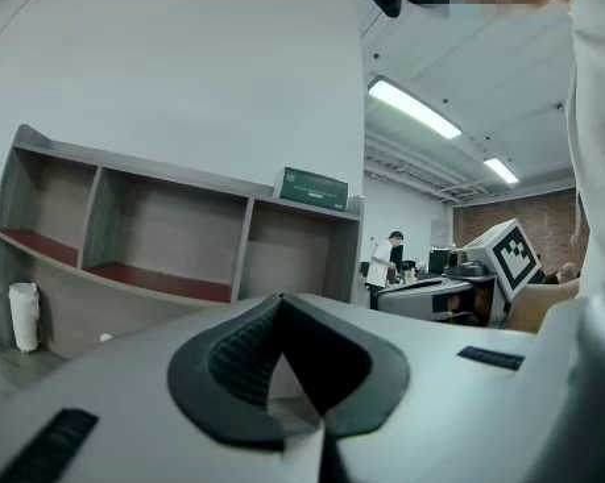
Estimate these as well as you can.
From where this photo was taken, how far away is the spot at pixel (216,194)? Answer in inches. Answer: 14.8 in
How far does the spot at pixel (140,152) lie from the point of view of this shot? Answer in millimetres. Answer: 373 mm
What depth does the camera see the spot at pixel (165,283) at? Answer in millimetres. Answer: 363 mm
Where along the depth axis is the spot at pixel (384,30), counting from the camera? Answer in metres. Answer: 1.011 m
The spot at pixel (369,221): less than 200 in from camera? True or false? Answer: true
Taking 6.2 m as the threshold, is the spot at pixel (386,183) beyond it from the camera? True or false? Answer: false
